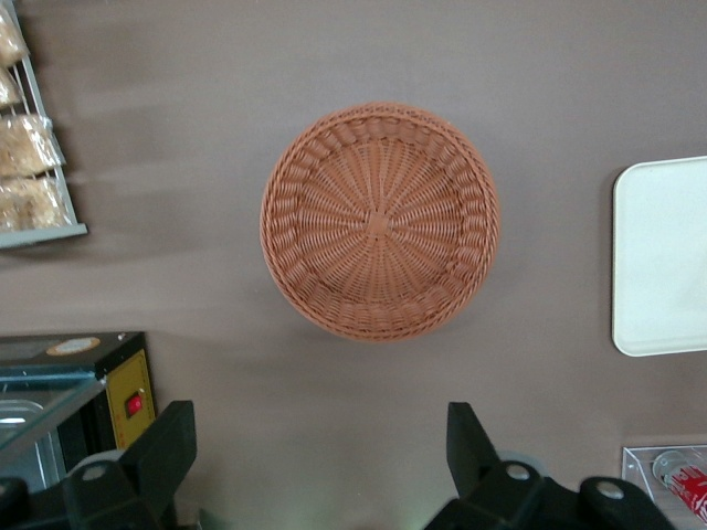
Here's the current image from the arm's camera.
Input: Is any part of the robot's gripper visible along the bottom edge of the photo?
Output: Yes, it is visible.
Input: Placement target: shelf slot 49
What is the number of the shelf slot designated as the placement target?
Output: The designated shelf slot is number 49.
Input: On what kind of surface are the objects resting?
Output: The objects are resting on a plain, smooth grey surface.
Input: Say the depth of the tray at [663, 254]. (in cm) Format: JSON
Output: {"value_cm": 57.4}
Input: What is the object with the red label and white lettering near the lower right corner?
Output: It appears to be a bottle with a red and white label.
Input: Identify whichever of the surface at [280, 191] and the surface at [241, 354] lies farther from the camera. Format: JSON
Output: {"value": "surface at [241, 354]"}
